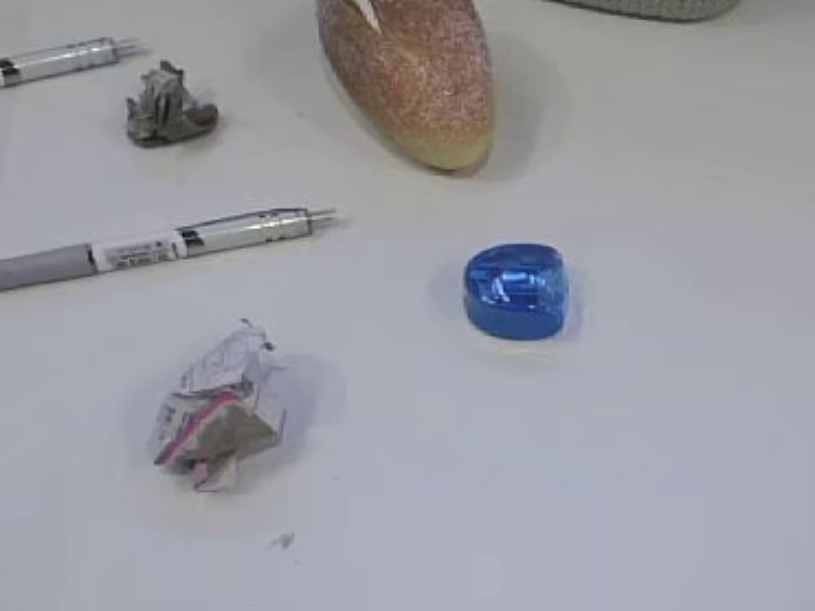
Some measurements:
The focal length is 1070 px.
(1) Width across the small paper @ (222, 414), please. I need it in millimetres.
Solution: 49 mm.
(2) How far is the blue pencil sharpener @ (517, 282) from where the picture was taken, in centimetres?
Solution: 40.5 cm.
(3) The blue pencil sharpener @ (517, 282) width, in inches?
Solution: 1.5 in.
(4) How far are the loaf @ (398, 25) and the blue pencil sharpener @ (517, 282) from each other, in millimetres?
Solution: 124 mm.
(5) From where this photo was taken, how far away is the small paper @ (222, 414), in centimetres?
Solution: 35.6 cm.
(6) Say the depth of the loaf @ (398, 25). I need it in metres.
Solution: 0.440 m.
